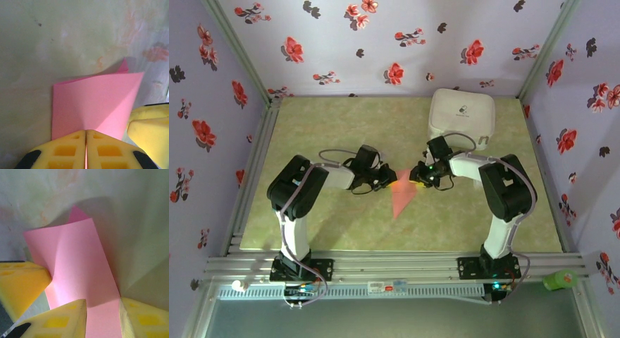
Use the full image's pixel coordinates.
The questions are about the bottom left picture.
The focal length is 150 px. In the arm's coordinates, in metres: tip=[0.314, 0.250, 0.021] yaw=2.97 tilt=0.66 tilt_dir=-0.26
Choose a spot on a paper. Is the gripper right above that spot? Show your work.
Paper: at (76, 263)
Where the gripper would land: (108, 298)
Offset right in the image ~ -0.026 m
Offset up in the image ~ 0.019 m
Image right, in the arm's axes = (cos(yaw), sin(yaw)) = (cos(2.97), sin(2.97)) = (-0.985, 0.171)
Image up, in the arm's axes = (-sin(yaw), cos(yaw)) = (-0.171, -0.985)
Move = offset right * image right + offset up * image up = -0.026 * (-0.985, 0.171) + 0.019 * (-0.171, -0.985) = (0.022, -0.023) m
Goal = tip + move = (0.314, 0.250) + (0.022, -0.023) = (0.336, 0.227) m
Distance to move = sqrt(0.022**2 + (-0.023)**2) = 0.032 m
Lined up (within 0.02 m)? 0.032 >= 0.02, so no
